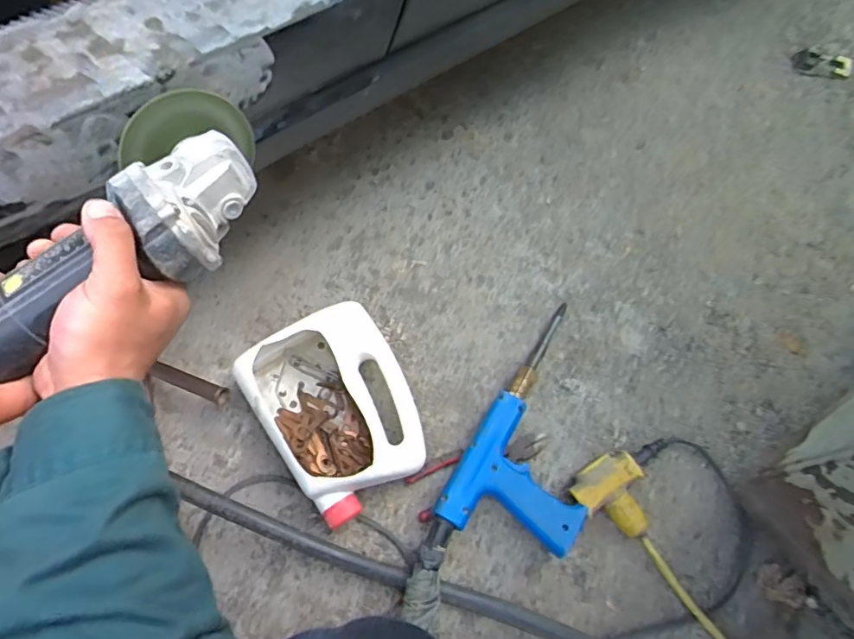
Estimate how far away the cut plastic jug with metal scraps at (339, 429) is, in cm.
65.6
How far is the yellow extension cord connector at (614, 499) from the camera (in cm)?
62.5
